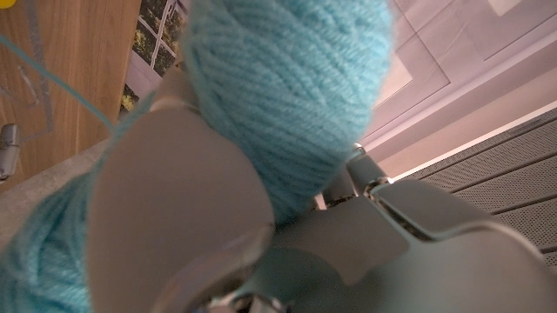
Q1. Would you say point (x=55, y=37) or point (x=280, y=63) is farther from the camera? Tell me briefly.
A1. It would be point (x=55, y=37).

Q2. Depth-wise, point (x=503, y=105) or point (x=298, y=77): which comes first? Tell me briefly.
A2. Point (x=298, y=77) is nearer.

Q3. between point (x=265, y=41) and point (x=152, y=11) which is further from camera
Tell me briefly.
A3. Point (x=152, y=11).

